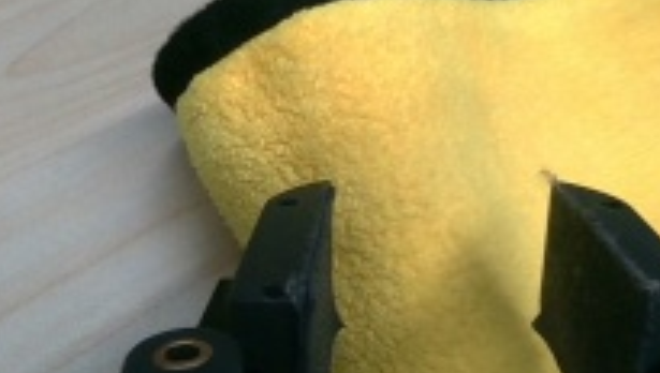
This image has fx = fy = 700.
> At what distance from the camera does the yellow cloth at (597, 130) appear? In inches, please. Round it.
About 7 inches
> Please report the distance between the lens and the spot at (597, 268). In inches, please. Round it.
About 3 inches
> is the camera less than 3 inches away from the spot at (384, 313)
No
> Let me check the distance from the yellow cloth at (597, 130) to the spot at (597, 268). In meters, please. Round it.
About 0.10 meters
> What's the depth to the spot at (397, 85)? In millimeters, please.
About 120 millimeters
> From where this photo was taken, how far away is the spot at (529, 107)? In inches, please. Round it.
About 7 inches
